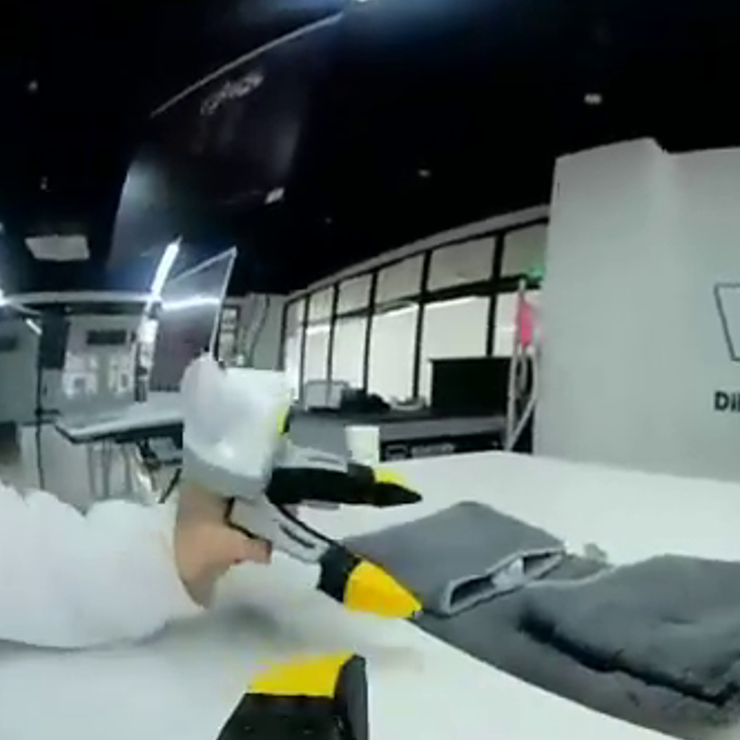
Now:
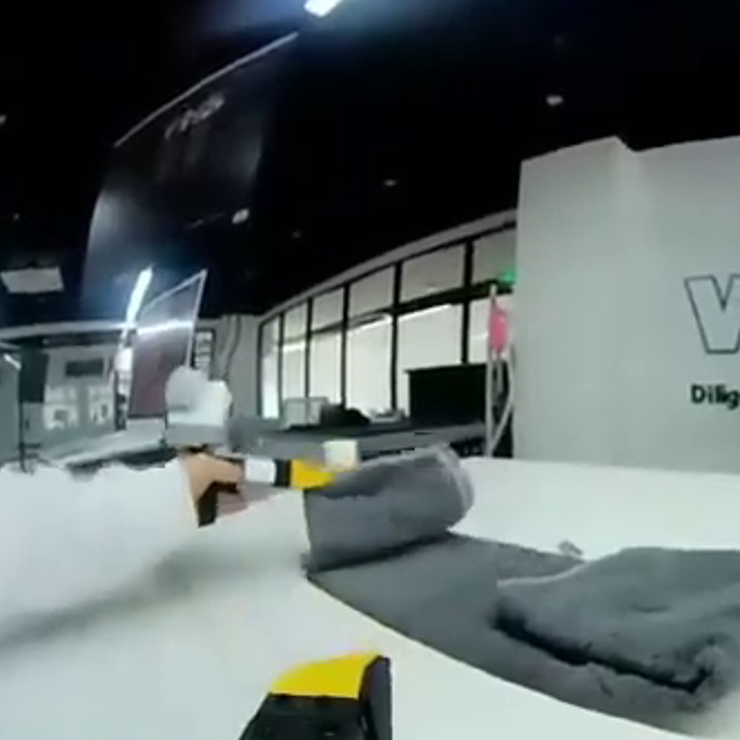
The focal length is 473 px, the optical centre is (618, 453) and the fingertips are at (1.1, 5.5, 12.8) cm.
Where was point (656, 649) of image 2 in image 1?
[686, 662]
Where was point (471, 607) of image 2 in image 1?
[497, 608]
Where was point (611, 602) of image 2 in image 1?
[640, 611]
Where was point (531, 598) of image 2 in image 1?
[559, 602]
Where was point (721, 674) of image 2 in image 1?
out of view
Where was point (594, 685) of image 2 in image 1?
[621, 694]
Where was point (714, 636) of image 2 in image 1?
out of view
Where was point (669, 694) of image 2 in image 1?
[697, 706]
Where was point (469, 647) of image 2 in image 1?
[495, 650]
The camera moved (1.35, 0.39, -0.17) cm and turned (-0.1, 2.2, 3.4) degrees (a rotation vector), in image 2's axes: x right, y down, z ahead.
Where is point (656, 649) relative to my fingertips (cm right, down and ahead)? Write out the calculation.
Match in image 1: (686, 662)
Lens distortion: too large to triangulate
Estimated depth ≈ 22.6 cm
Right of the camera ≈ 1.9 cm
Down from the camera ≈ 10.0 cm
Offset = (right, down, depth) - fingertips = (1.9, 10.0, 22.6) - (1.1, 5.5, 12.8) = (0.8, 4.5, 9.8) cm
If I closed now, would that point be between the fingertips? no
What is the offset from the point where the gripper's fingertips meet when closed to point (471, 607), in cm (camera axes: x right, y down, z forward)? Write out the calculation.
Match in image 1: (497, 608)
Lens distortion: too large to triangulate
Estimated depth ≈ 30.6 cm
Right of the camera ≈ -10.2 cm
Down from the camera ≈ 10.7 cm
Offset = (right, down, depth) - fingertips = (-10.2, 10.7, 30.6) - (1.1, 5.5, 12.8) = (-11.3, 5.2, 17.8) cm
If I closed now, would that point be between the fingertips? no
